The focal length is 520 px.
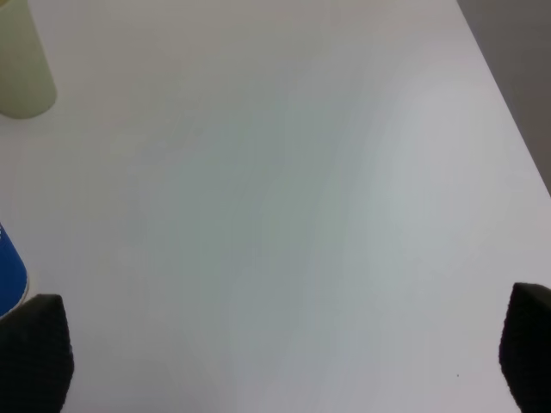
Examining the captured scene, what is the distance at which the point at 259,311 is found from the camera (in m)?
0.34

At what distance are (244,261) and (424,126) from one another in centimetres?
20.3

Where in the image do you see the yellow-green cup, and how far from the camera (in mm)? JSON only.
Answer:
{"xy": [21, 70], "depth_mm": 405}

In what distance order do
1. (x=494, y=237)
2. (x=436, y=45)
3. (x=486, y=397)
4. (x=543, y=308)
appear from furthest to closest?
(x=436, y=45)
(x=494, y=237)
(x=486, y=397)
(x=543, y=308)

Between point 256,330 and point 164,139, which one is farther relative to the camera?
point 164,139

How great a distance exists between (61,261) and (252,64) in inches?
10.06

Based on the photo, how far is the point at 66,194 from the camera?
399 millimetres

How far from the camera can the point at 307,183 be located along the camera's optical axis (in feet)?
1.34

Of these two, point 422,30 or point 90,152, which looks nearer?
point 90,152

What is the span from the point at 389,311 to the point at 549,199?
165 millimetres

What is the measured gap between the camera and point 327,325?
0.34 m

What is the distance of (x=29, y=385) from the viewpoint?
0.10 metres

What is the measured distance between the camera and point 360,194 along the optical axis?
0.40 m

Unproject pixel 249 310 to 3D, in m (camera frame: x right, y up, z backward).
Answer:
(-0.016, -0.066, -0.341)

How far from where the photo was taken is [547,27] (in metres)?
0.91

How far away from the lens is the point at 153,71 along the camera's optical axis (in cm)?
49.1

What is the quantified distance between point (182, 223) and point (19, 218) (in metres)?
0.12

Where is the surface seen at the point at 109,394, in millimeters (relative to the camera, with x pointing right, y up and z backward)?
(-96, -109, -308)
